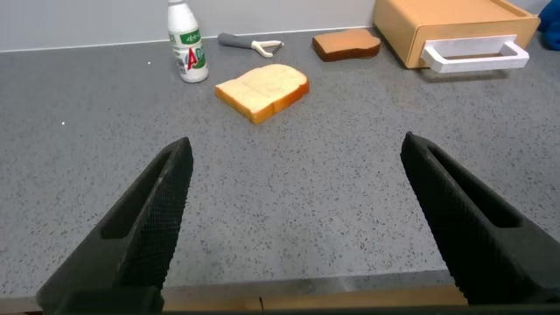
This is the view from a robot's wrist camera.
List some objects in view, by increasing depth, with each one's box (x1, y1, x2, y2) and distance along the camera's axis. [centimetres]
1. bread slice: [215, 64, 309, 124], 43.3 cm
2. white milk bottle: [168, 0, 208, 83], 44.0 cm
3. wooden drawer box: [374, 0, 540, 73], 45.9 cm
4. bread slice: [312, 29, 381, 61], 54.1 cm
5. gray handled peeler: [218, 33, 284, 58], 60.1 cm

